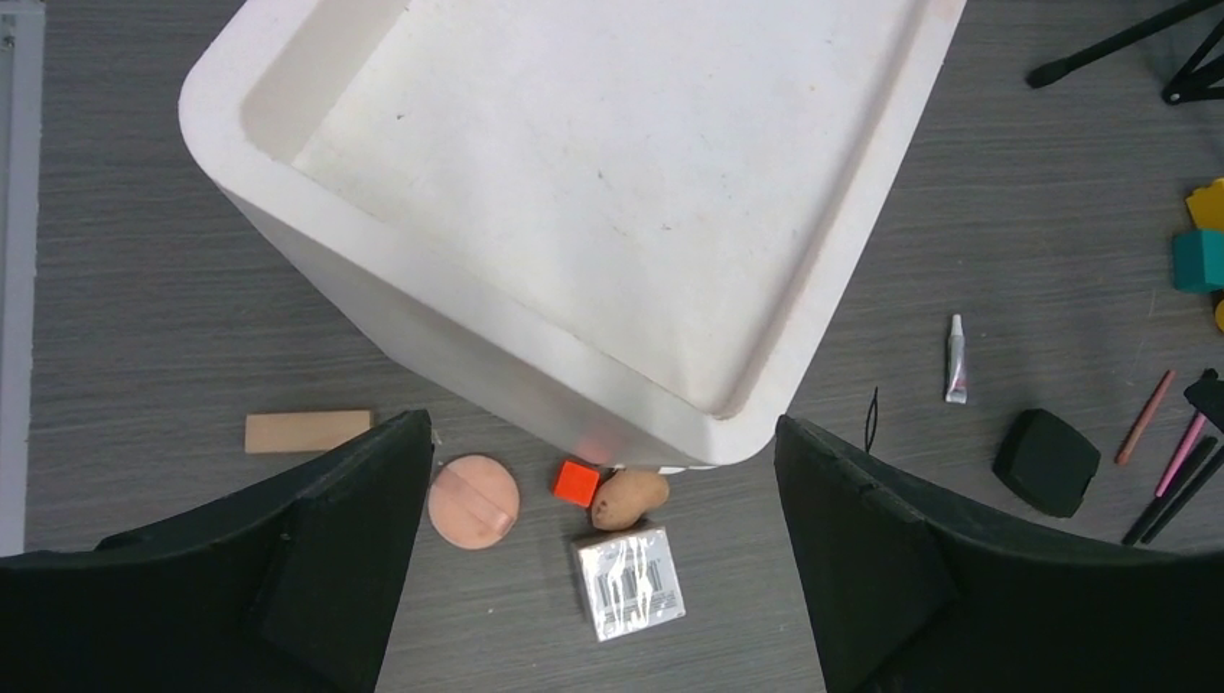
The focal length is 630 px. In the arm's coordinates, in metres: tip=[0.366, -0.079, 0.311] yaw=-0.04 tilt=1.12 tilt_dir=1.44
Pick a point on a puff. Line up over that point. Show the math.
Puff: at (474, 501)
Going straight down, the gripper lands at: (530, 474)
Offset right in the image ≈ -0.037 m
Offset up in the image ≈ -0.019 m
Image right, in the arm's axes = (cos(yaw), sin(yaw)) = (cos(-0.04), sin(-0.04)) = (0.999, -0.040)
Image up, in the arm's axes = (-sin(yaw), cos(yaw)) = (0.040, 0.999)
Move = offset right · image right + offset up · image up = -0.037 · (0.999, -0.040) + (-0.019) · (0.040, 0.999) = (-0.038, -0.018) m
Target = tip + move = (0.366, -0.079) + (-0.038, -0.018) = (0.328, -0.097) m
Distance to move = √((-0.038)² + (-0.018)²) = 0.042 m
Lined up before moving (within 0.02 m)? 0.042 ≥ 0.02, so no
